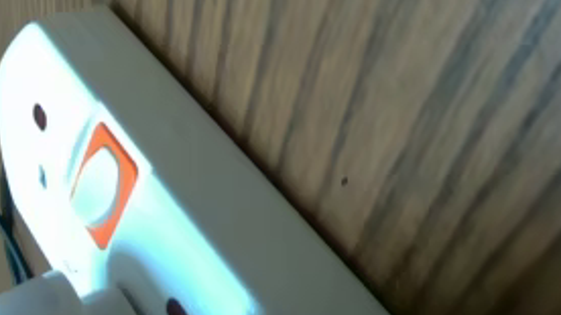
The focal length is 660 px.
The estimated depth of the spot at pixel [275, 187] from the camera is 0.12 m.
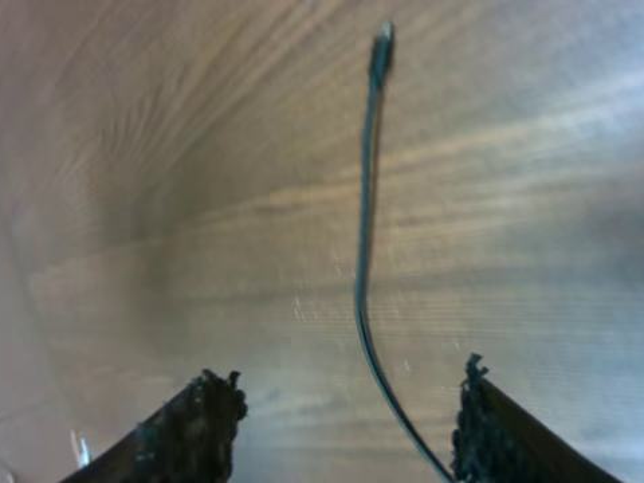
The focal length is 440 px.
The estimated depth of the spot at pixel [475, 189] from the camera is 0.22 m.
